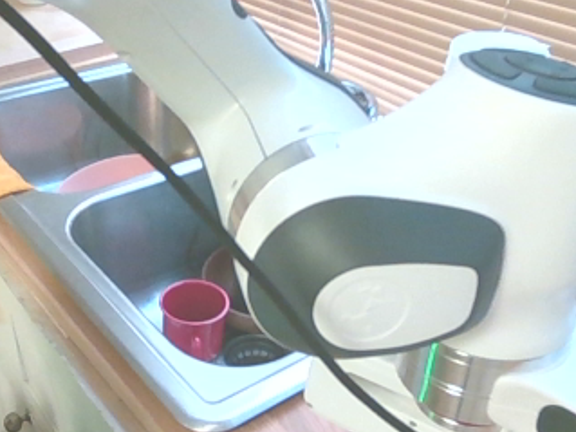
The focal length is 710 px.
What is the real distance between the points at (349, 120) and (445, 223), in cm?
8.3
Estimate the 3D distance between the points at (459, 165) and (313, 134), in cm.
6.9
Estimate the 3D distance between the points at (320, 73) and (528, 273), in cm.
16.0
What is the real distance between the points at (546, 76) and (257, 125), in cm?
13.2
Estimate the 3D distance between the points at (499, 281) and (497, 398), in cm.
7.7
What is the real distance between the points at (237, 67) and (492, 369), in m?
0.196
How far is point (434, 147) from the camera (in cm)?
29.2
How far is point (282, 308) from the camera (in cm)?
30.2
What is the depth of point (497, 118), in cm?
28.6
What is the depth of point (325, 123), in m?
0.336
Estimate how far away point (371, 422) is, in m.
0.451
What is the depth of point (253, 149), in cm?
34.4
